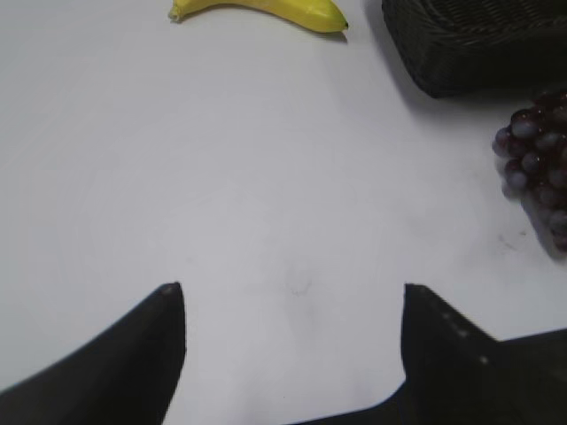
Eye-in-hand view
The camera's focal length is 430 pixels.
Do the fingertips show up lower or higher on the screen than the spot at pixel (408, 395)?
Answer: In the picture, the fingertips appear higher than the spot at pixel (408, 395).
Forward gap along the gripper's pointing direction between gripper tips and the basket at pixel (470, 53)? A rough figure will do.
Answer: I'd say 11 inches.
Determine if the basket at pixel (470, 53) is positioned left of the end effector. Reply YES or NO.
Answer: NO
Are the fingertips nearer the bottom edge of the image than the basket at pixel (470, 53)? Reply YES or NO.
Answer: YES.
